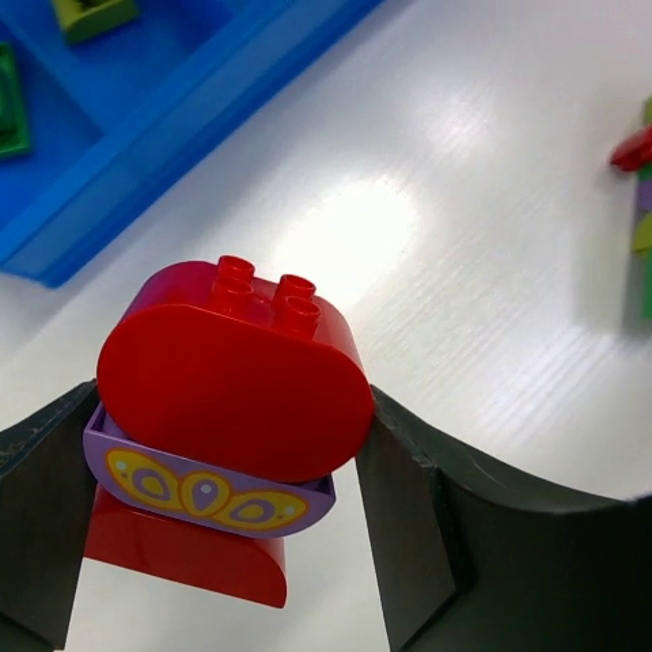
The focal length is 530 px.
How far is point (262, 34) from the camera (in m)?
0.242
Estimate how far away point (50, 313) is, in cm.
31.1
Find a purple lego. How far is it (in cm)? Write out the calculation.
Location: (155, 481)
Endpoints: (84, 445), (320, 518)
Size in pixels = √((320 - 84)² + (518 - 445)²) = 247 px
Actual size ≈ 6.0 cm
Distance = focal length · actual size / size in pixels = 530 · 6.0 / 247 = 12.9 cm
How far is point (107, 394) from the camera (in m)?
0.122
